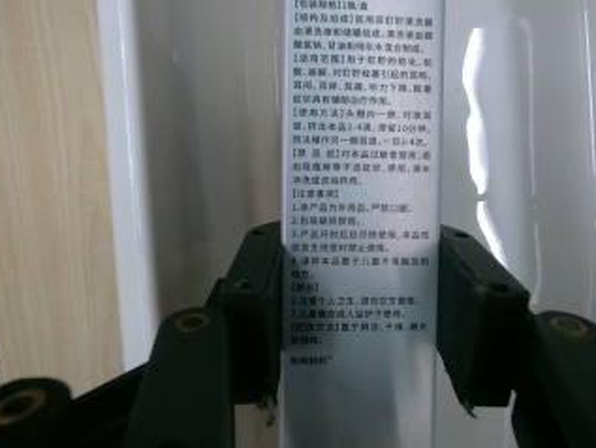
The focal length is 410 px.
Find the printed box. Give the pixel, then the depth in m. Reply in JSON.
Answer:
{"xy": [360, 187], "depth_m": 0.089}

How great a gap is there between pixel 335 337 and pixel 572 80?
18.9 cm

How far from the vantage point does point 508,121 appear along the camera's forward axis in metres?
0.20

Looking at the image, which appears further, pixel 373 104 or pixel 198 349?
pixel 373 104

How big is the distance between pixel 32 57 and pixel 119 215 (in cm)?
19.0

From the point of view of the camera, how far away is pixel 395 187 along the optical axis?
8.9 centimetres

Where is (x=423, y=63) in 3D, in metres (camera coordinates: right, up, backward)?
(0.028, 0.035, -0.088)

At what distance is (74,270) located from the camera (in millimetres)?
218

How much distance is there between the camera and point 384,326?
0.293ft

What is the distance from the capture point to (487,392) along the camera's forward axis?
74mm

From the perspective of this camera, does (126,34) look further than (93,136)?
No

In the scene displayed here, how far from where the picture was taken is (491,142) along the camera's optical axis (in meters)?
0.20

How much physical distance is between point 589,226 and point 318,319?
17.5 centimetres

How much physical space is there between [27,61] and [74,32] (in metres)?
0.03

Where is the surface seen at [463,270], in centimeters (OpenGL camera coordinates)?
(3.2, -0.9, -7.8)

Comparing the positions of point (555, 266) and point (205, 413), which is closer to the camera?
point (205, 413)

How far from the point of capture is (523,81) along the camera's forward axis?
7.67 inches

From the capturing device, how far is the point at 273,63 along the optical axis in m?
0.20
